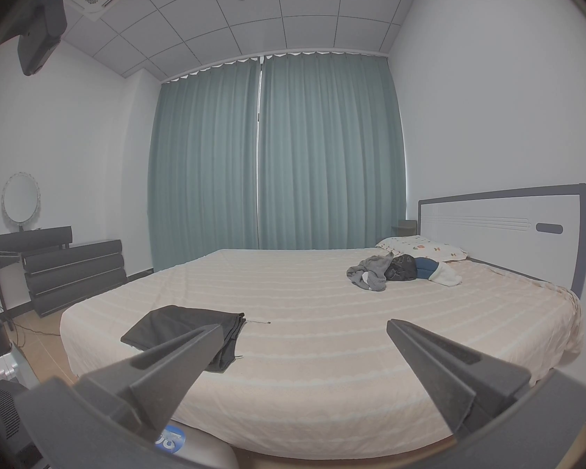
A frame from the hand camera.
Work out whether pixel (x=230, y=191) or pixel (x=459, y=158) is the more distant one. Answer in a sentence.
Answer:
As for pixel (x=230, y=191) and pixel (x=459, y=158), the farther away is pixel (x=230, y=191).
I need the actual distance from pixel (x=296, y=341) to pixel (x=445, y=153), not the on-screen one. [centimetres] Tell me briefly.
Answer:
Straight-line distance, pixel (x=296, y=341) to pixel (x=445, y=153): 168 cm.
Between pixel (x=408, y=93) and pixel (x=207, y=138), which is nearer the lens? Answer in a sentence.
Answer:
Between pixel (x=207, y=138) and pixel (x=408, y=93), the one that comes first in depth is pixel (x=408, y=93).
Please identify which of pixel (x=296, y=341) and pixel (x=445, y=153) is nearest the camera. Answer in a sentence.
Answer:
Weighing pixel (x=296, y=341) against pixel (x=445, y=153) for camera distance, the nearer is pixel (x=296, y=341).
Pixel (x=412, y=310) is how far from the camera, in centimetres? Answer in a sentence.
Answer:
The camera sees pixel (x=412, y=310) at a depth of 48 cm.
